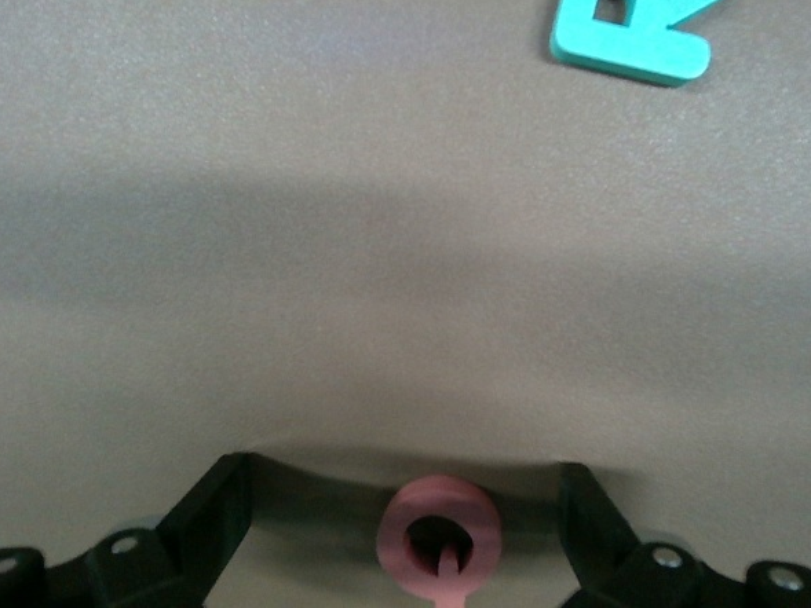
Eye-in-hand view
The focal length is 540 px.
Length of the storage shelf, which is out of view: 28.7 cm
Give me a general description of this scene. The view looks onto a plain grey-beige surface with soft shadows across it. A turquoise letter-like piece is cut off at the top right, and a pink piece with a round loop sits at the bottom between two black gripper fingers.
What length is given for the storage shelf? The storage shelf's length is given as 28.7 cm.
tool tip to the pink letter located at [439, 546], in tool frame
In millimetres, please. 10 right / 7 down / 22 back
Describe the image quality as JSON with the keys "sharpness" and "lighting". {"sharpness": "slightly soft and grainy", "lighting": "dim and uneven, with soft shadows"}
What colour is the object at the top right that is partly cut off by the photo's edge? Turquoise
